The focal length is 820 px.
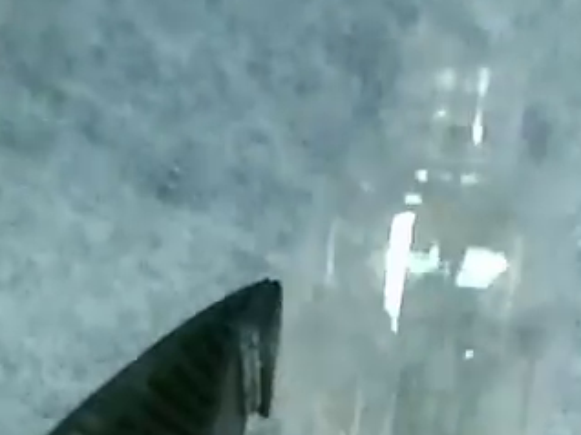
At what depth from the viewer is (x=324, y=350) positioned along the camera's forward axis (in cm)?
14.7

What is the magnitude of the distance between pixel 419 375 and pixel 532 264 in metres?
0.03

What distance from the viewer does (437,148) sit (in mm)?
136

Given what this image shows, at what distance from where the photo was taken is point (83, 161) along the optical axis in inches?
5.62

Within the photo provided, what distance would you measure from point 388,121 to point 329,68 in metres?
0.01

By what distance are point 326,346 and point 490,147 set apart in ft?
0.15

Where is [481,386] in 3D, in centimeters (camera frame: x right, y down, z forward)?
(3.4, 3.0, 14.7)

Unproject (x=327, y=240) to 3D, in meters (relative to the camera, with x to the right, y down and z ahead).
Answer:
(0.006, 0.004, 0.142)

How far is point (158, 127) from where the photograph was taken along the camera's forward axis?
0.14m

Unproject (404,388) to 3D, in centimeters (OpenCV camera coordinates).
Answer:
(2.0, 3.0, 14.7)

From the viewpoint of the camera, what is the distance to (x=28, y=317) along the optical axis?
0.516ft

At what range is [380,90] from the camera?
0.13 m

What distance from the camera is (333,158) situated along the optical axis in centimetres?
13.9

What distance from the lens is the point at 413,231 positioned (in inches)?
5.36

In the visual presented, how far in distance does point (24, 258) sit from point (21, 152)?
20mm

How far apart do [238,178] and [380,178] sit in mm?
24

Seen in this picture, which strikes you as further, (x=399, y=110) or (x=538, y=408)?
(x=538, y=408)

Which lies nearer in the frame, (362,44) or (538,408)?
(362,44)

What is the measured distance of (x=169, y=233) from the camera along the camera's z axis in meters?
0.15

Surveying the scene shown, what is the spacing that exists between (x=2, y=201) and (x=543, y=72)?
0.309 ft
